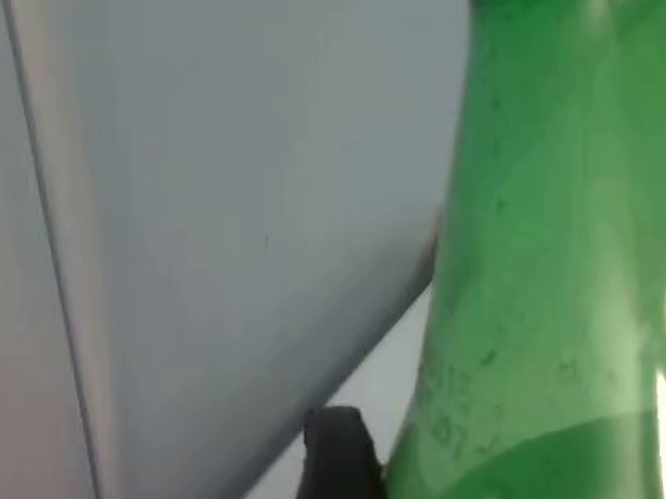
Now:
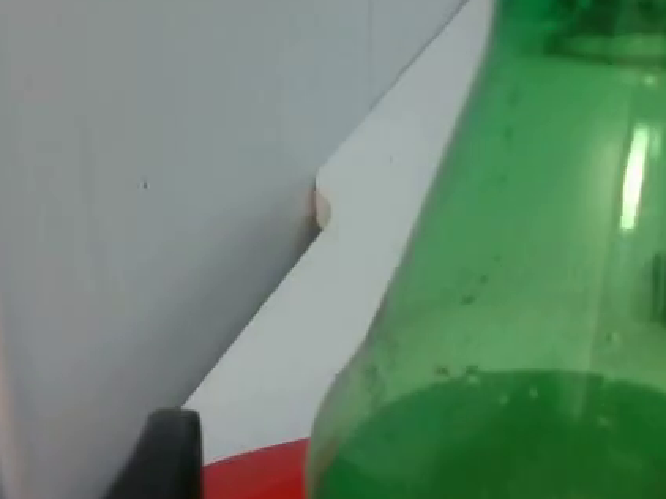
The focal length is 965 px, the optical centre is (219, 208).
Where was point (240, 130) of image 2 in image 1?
[375, 162]
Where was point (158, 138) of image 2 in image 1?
[289, 184]
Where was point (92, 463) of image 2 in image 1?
[192, 490]
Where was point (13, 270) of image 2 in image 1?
[133, 331]
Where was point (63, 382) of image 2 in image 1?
[172, 423]
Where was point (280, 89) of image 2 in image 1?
[422, 114]
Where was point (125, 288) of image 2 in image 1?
[240, 329]
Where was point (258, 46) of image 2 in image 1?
[404, 77]
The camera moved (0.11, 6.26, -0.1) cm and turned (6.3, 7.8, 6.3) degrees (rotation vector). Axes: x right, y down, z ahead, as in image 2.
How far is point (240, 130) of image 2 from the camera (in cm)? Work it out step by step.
Match in image 1: (375, 162)
Lens distortion: small
Corrected for the turn = (375, 162) rotated by (-6.3, -7.8, -6.3) degrees = (242, 259)
Shift in y = 259 - 130 = 129 px
Pixels from centre = 259 - 208 = 51 px
Depth = (focal length * move down - pixels from centre * move ahead) / shift = (965 * 6.26 - 51 * (-0.1)) / 129 = (6040.9 - (-5.1)) / 129 = 6046 / 129 = 46.9 cm
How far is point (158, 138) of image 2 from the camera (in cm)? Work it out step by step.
Match in image 1: (289, 184)
Lens distortion: small
Corrected for the turn = (289, 184) rotated by (-6.3, -7.8, -6.3) degrees = (160, 290)
Shift in y = 290 - 138 = 152 px
Pixels from centre = 290 - 208 = 82 px
Depth = (focal length * move down - pixels from centre * move ahead) / shift = (965 * 6.26 - 82 * (-0.1)) / 152 = (6040.9 - (-8.2)) / 152 = 6049.1 / 152 = 39.8 cm
